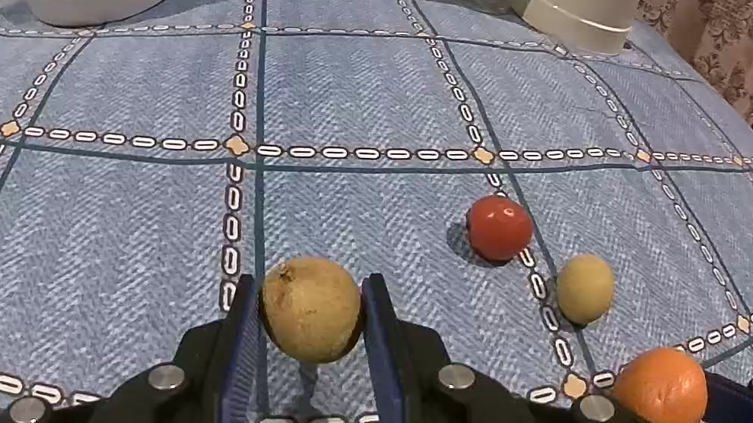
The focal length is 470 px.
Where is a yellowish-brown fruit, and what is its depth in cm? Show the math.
Location: (312, 310)
Endpoints: (263, 313), (361, 308)
Span in pixels = sqrt((361 - 263)^2 + (313 - 308)^2) = 98 px
Actual span: about 2.4 cm
Distance = focal length * actual span / span in pixels = 470 * 2.4 / 98 = 11.5 cm
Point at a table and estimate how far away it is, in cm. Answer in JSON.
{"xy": [27, 200], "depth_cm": 18.4}
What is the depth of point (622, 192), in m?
0.220
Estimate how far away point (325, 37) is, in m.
0.309
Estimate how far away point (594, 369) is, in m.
0.148
